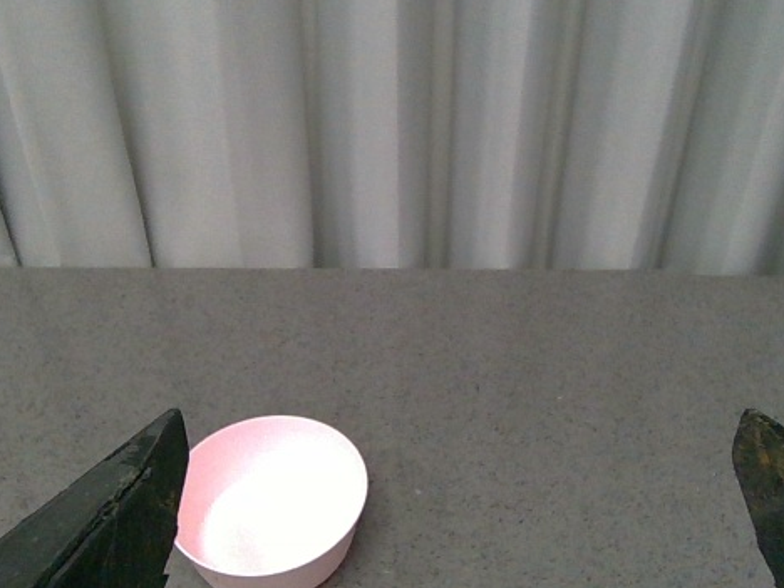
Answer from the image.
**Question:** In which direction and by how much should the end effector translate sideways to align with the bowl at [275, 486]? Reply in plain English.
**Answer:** To line the gripper up with the bowl at [275, 486], it needs to move 8.9 cm to the left.

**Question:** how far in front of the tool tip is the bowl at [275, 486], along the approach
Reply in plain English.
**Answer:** In the pointing direction, the distance still to close between the jaws and the bowl at [275, 486] is 24.7 cm.

